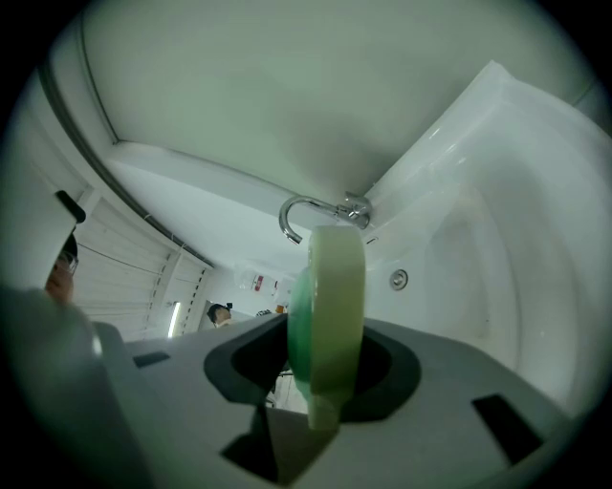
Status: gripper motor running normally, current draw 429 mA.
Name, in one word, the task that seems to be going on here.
Washing
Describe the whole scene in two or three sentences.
A wide-angle view shows a gripper with a pale green object between its dark jaws, next to a white basin with a chrome faucet and a drain. A plain pale surface fills much of the upper part of the view. Parts of people and a bright strip light can be seen on the left side.
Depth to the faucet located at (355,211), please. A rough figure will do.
0.4 meters
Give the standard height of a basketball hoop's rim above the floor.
A standard basketball rim is 10 feet (about 3.05 metres) above the floor.
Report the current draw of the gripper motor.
The gripper motor is drawing 429 mA.
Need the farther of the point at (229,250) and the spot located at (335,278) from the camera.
the point at (229,250)
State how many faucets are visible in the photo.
There is one faucet.
